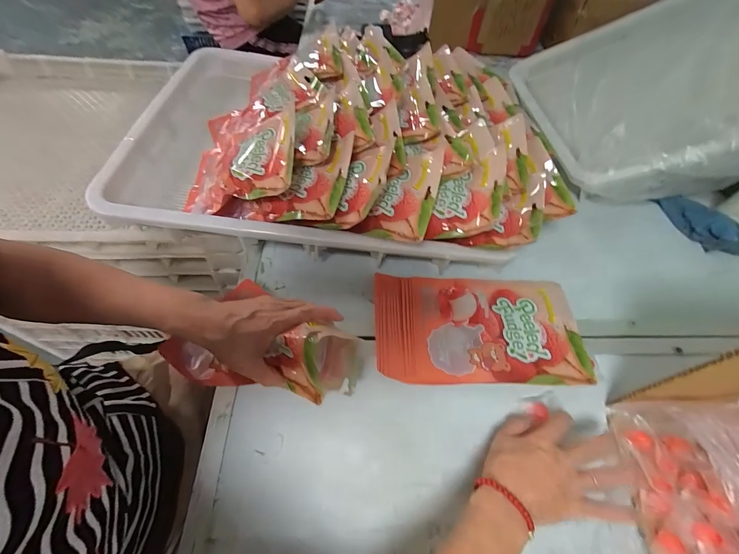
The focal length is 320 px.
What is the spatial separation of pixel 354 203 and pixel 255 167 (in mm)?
144

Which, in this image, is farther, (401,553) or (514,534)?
(401,553)

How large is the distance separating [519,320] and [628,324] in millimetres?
187

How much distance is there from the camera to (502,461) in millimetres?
321

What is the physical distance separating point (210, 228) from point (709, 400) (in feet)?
1.961

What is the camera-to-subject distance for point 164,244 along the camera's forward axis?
53.3 centimetres

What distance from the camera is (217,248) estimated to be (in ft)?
1.761

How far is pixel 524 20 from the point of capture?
1.048m

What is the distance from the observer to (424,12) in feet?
3.191

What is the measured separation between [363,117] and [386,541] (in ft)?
1.760

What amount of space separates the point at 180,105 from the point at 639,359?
0.884 meters

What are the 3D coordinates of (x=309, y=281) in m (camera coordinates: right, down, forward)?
(-0.095, 0.007, 0.507)

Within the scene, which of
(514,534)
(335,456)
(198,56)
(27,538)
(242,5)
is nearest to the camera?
(27,538)

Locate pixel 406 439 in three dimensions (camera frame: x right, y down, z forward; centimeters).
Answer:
(4.4, 19.4, 38.1)

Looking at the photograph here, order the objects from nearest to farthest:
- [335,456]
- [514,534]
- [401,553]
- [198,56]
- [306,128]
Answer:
[514,534] → [401,553] → [335,456] → [306,128] → [198,56]

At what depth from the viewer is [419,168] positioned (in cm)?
46.8

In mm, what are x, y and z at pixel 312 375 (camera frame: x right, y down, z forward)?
(-54, 92, 300)

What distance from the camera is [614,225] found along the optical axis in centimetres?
58.4

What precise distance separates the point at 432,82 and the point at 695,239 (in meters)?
0.572

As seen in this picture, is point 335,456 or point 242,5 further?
point 242,5

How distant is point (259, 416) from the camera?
0.382 meters

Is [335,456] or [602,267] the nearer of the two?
[335,456]

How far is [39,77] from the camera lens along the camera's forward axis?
28.58 inches
